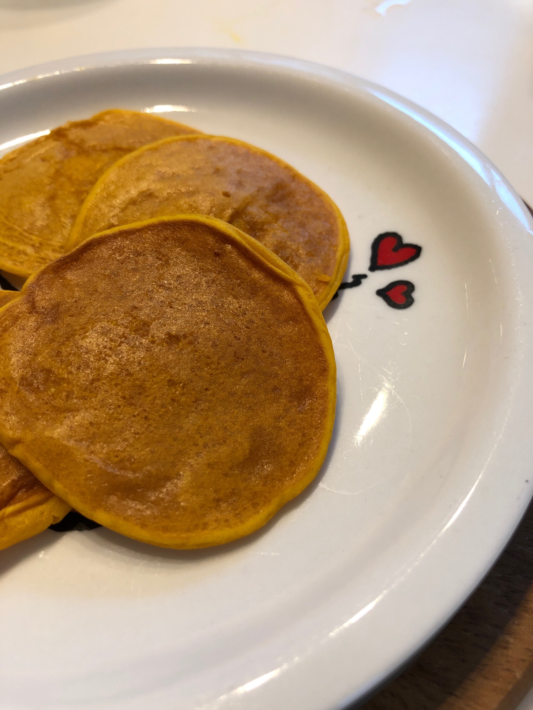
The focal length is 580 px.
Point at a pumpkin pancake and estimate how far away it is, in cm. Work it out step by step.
Pixel: (224, 198)
Edge pixels: (105, 173), (346, 233)
Size in the image = √((346 - 105)² + (233 - 173)²) = 248 px
Actual size ≈ 8.3 cm
Distance from the camera = focal length × actual size / size in the image = 580 × 8.3 / 248 = 19.4 cm
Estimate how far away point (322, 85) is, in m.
0.23
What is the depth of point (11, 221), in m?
0.19
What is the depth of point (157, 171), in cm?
19.2
